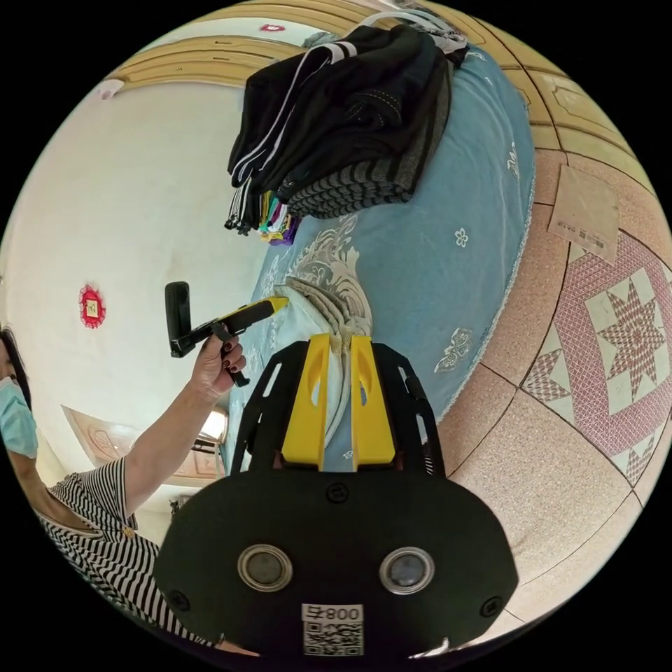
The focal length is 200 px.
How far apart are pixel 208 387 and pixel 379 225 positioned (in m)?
0.364

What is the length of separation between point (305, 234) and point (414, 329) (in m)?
0.458

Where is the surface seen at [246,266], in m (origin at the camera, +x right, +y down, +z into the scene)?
(-0.488, -0.411, 0.931)

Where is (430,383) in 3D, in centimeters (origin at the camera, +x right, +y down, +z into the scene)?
(17.1, 7.4, 33.5)

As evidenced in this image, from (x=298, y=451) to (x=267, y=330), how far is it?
2.082ft

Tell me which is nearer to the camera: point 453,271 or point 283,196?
point 453,271

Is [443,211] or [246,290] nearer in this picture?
[443,211]

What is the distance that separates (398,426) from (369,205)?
0.306 m

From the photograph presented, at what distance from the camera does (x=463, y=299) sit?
269 mm

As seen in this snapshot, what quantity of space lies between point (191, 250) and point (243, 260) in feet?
0.937

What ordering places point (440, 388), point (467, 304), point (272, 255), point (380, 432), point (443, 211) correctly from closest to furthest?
point (380, 432)
point (443, 211)
point (467, 304)
point (440, 388)
point (272, 255)

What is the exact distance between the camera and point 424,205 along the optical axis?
20.1cm

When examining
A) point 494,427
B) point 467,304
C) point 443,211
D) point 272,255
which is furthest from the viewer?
point 272,255

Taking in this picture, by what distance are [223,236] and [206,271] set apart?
7.83 inches

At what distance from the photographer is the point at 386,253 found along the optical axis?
0.240 metres

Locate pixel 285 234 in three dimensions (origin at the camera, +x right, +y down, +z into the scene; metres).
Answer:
(-0.189, -0.392, 0.629)

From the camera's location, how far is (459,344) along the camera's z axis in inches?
12.82

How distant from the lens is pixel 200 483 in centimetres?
155.8

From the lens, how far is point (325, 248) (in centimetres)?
37.8

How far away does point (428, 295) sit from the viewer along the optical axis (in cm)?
24.1

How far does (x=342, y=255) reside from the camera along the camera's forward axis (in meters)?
0.302

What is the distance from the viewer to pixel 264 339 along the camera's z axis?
0.646 meters

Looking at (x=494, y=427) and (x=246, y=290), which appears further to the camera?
(x=246, y=290)
